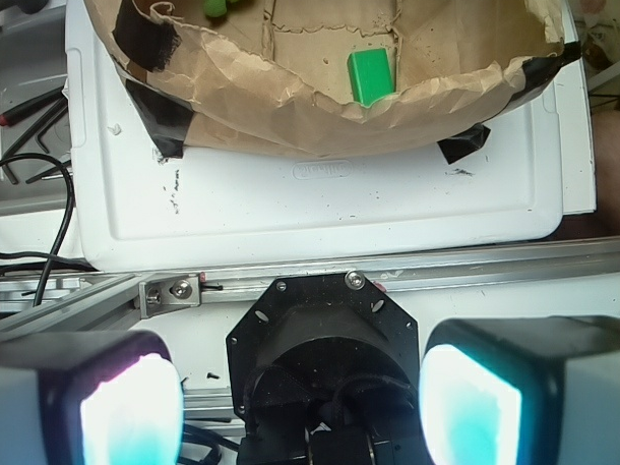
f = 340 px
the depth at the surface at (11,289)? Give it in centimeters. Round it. ~27 cm
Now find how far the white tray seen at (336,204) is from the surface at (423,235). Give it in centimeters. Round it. ~8 cm
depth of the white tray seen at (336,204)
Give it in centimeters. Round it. ~28 cm
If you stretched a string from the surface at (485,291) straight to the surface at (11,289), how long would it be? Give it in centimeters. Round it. ~42 cm
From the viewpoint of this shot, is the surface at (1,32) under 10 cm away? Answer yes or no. no
